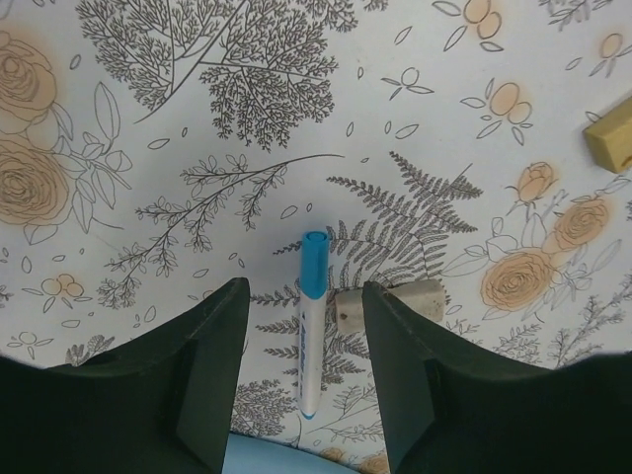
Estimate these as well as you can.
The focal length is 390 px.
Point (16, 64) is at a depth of thirteen centimetres.
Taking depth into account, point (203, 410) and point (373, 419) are twenty centimetres apart.
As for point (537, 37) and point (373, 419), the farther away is point (373, 419).
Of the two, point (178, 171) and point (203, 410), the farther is point (178, 171).
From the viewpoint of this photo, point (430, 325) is ten centimetres away.
